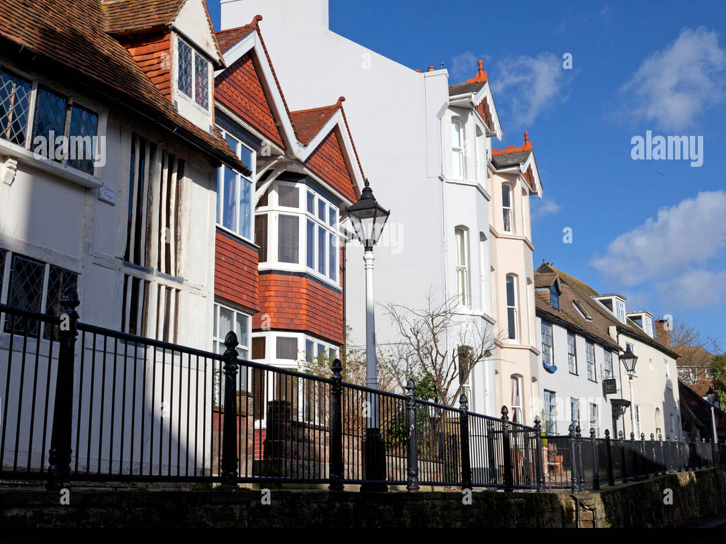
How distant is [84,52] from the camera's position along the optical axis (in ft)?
42.9

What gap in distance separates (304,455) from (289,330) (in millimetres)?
9448

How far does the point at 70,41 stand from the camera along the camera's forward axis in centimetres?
1296

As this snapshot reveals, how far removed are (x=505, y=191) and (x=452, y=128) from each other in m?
5.49

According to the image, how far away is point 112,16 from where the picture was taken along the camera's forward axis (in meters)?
15.6

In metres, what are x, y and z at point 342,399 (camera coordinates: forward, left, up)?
(9.80, 0.23, -1.49)

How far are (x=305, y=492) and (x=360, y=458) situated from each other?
7.98 feet

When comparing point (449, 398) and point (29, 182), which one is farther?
point (449, 398)

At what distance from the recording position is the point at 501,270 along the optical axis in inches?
1221

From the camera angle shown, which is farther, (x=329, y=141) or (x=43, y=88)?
(x=329, y=141)

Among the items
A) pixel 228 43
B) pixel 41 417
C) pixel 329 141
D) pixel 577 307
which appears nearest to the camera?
pixel 41 417

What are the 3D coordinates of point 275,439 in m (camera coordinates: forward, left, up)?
(8.73, 0.91, -1.74)

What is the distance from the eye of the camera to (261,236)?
19.2 meters

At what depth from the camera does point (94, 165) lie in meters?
12.8

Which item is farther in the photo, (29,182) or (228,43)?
(228,43)

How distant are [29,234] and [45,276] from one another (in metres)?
0.60

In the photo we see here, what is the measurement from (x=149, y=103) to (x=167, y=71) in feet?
5.72

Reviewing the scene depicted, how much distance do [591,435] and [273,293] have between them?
25.9 feet

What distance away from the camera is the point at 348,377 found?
20.2 m

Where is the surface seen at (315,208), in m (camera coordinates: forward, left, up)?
(20.39, 1.16, 1.56)

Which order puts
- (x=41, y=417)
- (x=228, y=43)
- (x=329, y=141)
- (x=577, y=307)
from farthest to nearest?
(x=577, y=307), (x=329, y=141), (x=228, y=43), (x=41, y=417)

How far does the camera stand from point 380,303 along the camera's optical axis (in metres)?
26.6

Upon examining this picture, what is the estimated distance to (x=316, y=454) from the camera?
30.6ft
